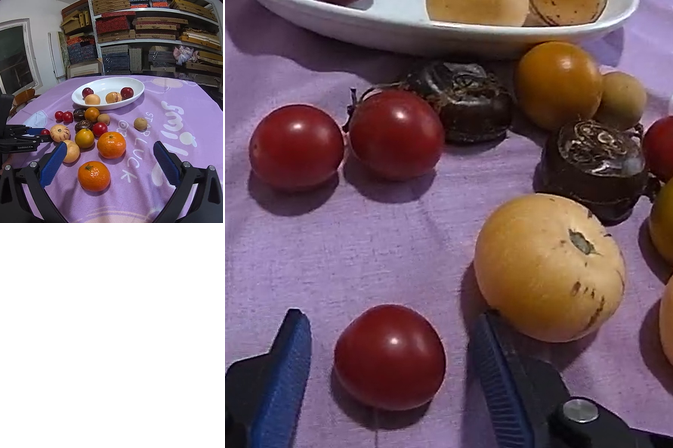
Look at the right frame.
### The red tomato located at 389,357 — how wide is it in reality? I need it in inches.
About 1.1 in, judging by the image.

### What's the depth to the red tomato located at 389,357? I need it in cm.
Looks like 10.3 cm.

